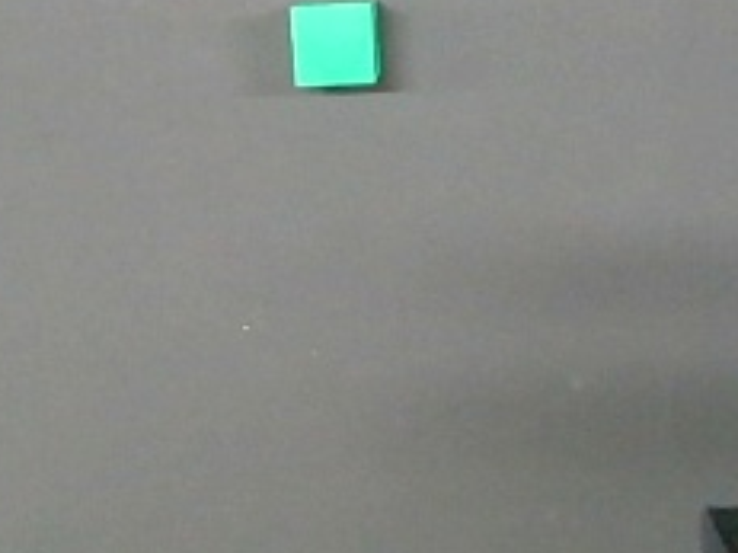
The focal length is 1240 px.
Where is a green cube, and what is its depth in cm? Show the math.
Location: (337, 33)
Edge pixels: (292, 44), (378, 44)
Apparent span = 378 - 292 = 86 px
True span ≈ 3.8 cm
Distance = focal length · true span / apparent span = 1240 · 3.8 / 86 = 54.8 cm
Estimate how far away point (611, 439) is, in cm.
59.0
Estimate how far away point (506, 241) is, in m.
0.578
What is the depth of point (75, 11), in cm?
57.0
